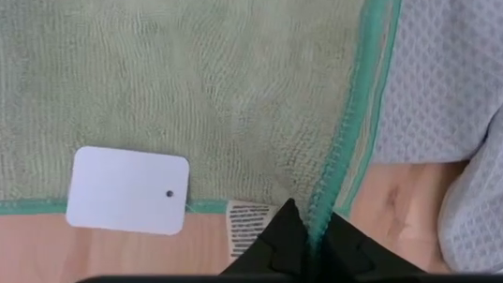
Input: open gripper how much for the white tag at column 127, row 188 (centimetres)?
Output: about 5.6 cm
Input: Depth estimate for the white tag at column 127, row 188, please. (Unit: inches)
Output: about 6.1 in
